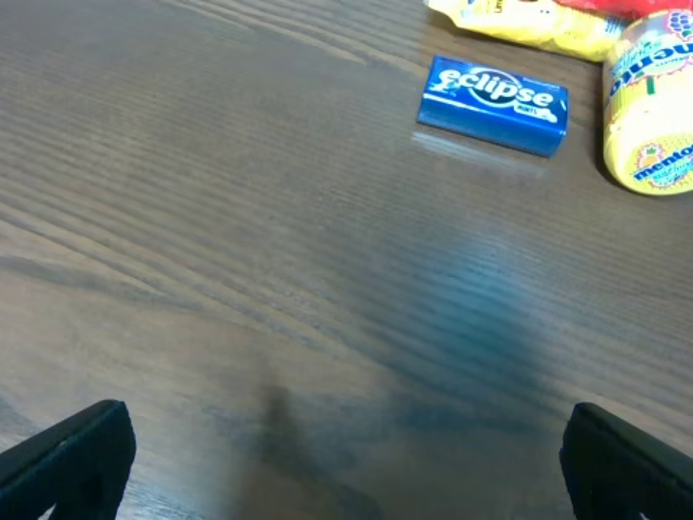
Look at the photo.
Please tell me the depth of pixel <563, 168> as seen from the camera. (in cm) Roughly is fine.
About 26 cm

How far away from the viewer does pixel <262, 395> sit (cm)? Roughly is fine.
About 18 cm

Pick the farther one: pixel <598, 491> or pixel <172, 91>.
Pixel <172, 91>

Need the farther of pixel <663, 205> and pixel <657, 431> from the camera.
Pixel <663, 205>

So how far away from us is pixel <202, 127> in this picture (cm)? Roughly is fine.
About 25 cm

